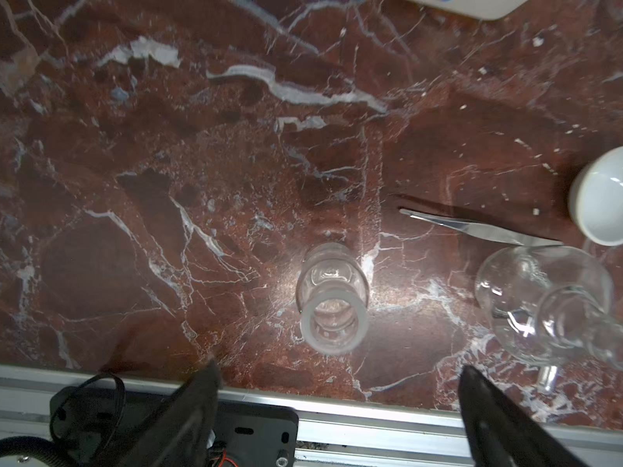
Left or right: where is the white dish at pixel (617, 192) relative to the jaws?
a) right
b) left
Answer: a)
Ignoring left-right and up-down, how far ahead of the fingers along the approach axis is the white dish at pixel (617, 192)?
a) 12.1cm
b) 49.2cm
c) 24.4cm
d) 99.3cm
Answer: a)
